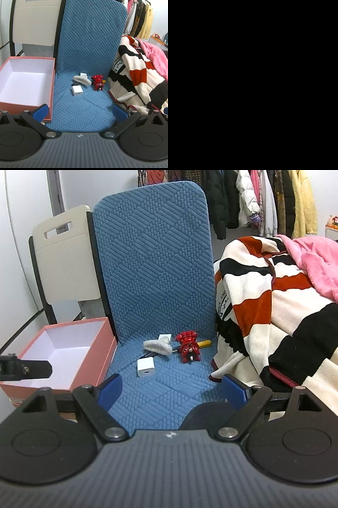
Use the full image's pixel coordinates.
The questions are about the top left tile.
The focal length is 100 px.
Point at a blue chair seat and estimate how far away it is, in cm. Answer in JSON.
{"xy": [81, 107], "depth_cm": 47.9}
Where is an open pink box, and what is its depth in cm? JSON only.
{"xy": [18, 83], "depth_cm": 49.9}
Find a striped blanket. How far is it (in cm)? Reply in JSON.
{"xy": [140, 81], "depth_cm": 41.7}
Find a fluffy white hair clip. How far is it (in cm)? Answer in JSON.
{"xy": [82, 80], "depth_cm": 58.5}
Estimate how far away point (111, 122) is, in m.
0.442
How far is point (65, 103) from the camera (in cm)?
47.8
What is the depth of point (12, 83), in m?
0.488
